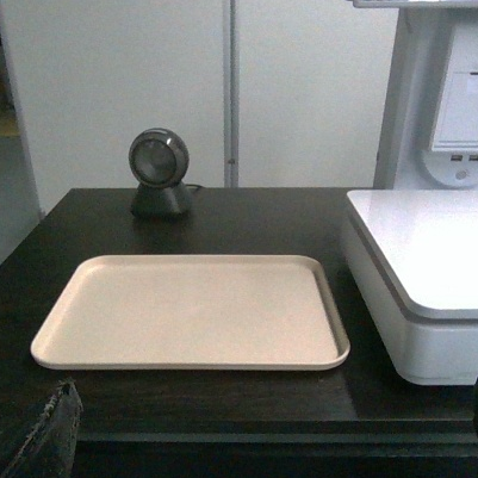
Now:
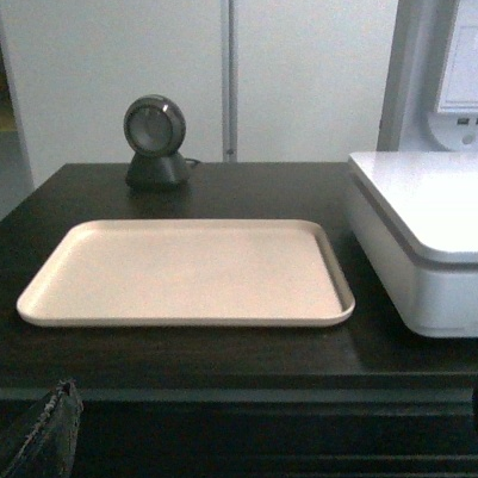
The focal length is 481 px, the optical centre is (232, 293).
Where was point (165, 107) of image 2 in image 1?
[168, 141]
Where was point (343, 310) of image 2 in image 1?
[339, 355]
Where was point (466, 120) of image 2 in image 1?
[459, 157]
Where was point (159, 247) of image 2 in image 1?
[163, 282]
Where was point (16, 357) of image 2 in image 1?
[31, 400]
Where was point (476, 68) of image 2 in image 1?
[468, 110]
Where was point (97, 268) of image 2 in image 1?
[105, 306]
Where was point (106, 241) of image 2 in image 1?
[114, 278]
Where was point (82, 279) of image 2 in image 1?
[91, 318]
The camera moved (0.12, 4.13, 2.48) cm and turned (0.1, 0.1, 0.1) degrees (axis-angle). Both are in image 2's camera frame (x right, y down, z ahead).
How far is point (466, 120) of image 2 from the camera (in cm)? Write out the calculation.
Match in image 1: (459, 157)
Lens distortion: small
Corrected for the turn = (459, 157) rotated by (-0.1, -0.1, -0.1) degrees = (458, 158)
Parallax in y = 158 - 120 = 38 px
Pixels from centre = 158 - 293 = -135 px
Depth = (focal length · move down - pixels from centre · move ahead) / parallax = (481 · 4.13 - (-135) · 2.48) / 38 = (1986.53 - (-334.8)) / 38 = 2321.33 / 38 = 61.1 cm
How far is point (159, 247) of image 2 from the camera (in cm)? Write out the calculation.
Match in image 1: (163, 282)
Lens distortion: small
Corrected for the turn = (163, 282) rotated by (-0.1, -0.1, -0.1) degrees = (162, 283)
Parallax in y = 283 - 247 = 36 px
Pixels from centre = 283 - 293 = -10 px
Depth = (focal length · move down - pixels from centre · move ahead) / parallax = (481 · 4.13 - (-10) · 2.48) / 36 = (1986.53 - (-24.8)) / 36 = 2011.33 / 36 = 55.9 cm
